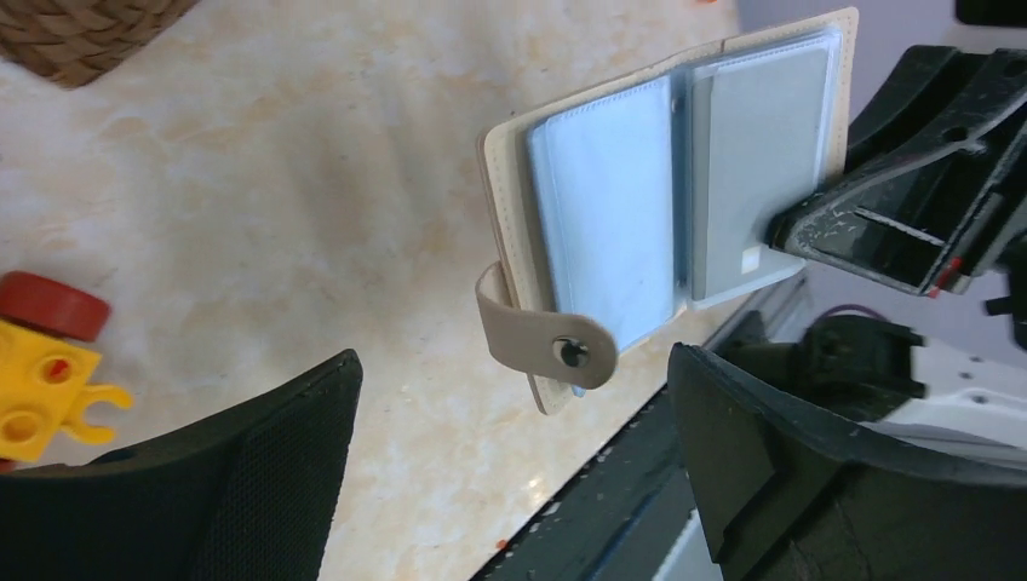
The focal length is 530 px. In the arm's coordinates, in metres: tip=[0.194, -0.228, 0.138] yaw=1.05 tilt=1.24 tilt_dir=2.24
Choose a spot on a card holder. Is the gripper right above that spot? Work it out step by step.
Card holder: pixel (579, 291)
Where the gripper would land: (504, 359)
Offset right in the picture ~ 0.021 m
Offset up in the picture ~ 0.021 m
Picture right, in the arm's axes = (cos(yaw), sin(yaw)) = (cos(1.05), sin(1.05)) = (0.498, 0.867)
Picture up, in the arm's axes = (-sin(yaw), cos(yaw)) = (-0.867, 0.498)
Move = offset right * picture right + offset up * picture up = 0.021 * (0.498, 0.867) + 0.021 * (-0.867, 0.498) = (-0.008, 0.029) m
New position = tip + move = (0.194, -0.228) + (-0.008, 0.029) = (0.186, -0.199) m
Distance to move = sqrt((-0.008)**2 + 0.029**2) = 0.030 m
Lined up (within 0.02 m)? 0.030 >= 0.02, so no
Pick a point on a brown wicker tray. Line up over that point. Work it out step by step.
Brown wicker tray: pixel (69, 39)
Where the gripper would land: (504, 359)
Offset right in the picture ~ -0.101 m
Offset up in the picture ~ 0.091 m
Picture right, in the arm's axes = (cos(yaw), sin(yaw)) = (cos(1.05), sin(1.05)) = (0.498, 0.867)
Picture up, in the arm's axes = (-sin(yaw), cos(yaw)) = (-0.867, 0.498)
Move = offset right * picture right + offset up * picture up = -0.101 * (0.498, 0.867) + 0.091 * (-0.867, 0.498) = (-0.129, -0.042) m
New position = tip + move = (0.194, -0.228) + (-0.129, -0.042) = (0.065, -0.270) m
Distance to move = sqrt((-0.129)**2 + (-0.042)**2) = 0.136 m
Lined up already (within 0.02 m)? 0.136 >= 0.02, so no
